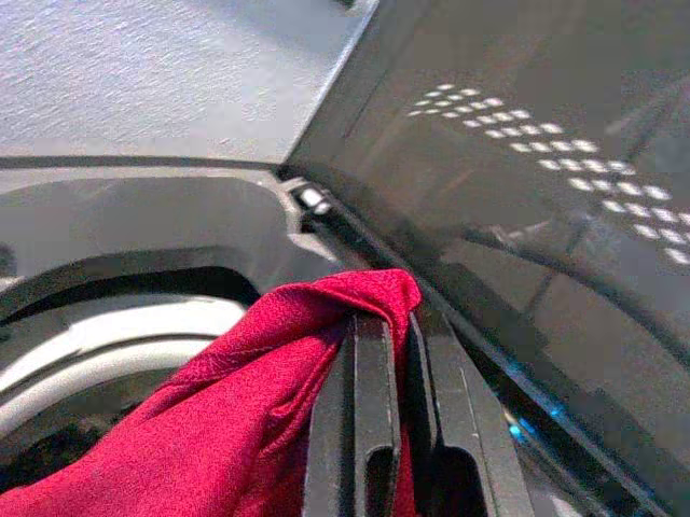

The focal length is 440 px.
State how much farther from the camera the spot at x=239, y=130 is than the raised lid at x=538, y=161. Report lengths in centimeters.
~18.8 cm
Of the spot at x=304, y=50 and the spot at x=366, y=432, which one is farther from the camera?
the spot at x=304, y=50
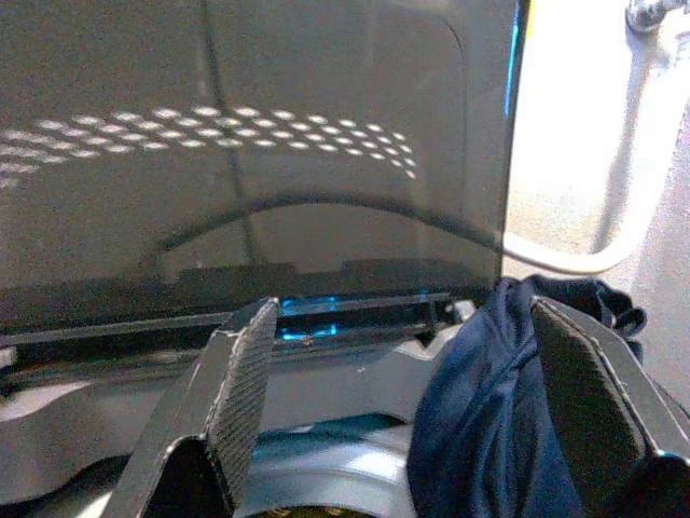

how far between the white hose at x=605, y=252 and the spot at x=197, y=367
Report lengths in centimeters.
~44.6 cm
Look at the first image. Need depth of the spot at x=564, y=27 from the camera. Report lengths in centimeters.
~27.0 cm
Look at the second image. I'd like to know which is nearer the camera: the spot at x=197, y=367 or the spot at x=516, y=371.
the spot at x=197, y=367
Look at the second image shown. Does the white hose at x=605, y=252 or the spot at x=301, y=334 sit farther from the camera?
the white hose at x=605, y=252
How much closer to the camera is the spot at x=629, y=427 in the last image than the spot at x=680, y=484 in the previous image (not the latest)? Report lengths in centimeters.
18.0 cm
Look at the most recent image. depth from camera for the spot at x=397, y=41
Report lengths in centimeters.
~29.8 cm
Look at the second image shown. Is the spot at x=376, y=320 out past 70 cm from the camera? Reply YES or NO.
NO
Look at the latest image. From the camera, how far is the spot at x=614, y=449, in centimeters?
~7.1 cm
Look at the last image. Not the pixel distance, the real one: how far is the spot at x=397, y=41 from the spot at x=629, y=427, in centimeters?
~28.8 cm
